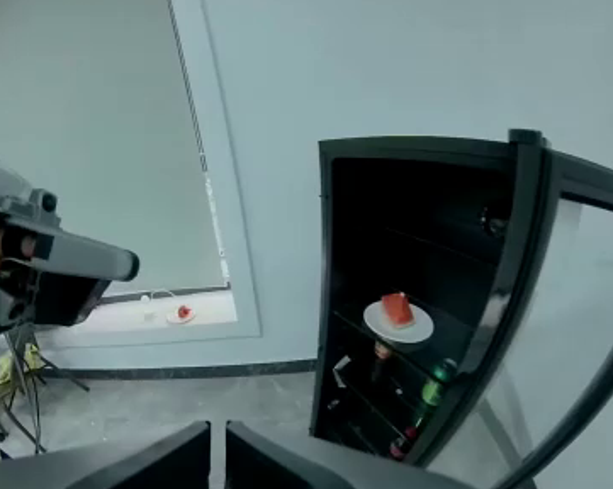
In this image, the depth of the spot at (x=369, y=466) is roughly 0.060m.
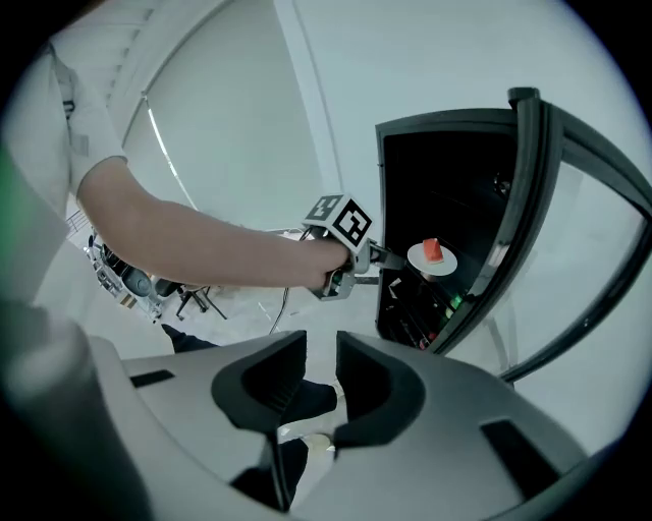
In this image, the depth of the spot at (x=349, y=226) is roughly 0.207m.
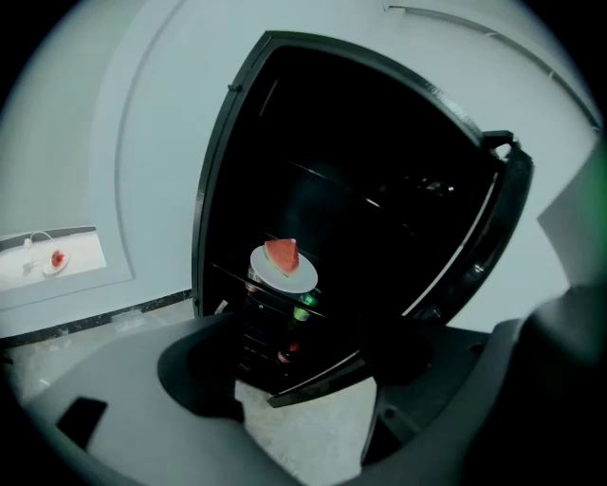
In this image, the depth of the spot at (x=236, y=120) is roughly 0.133m.
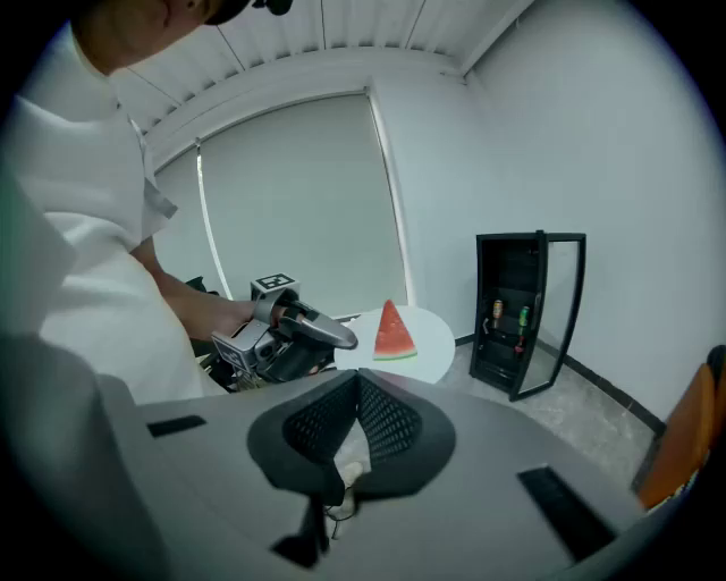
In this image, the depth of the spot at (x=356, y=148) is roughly 1.189m.
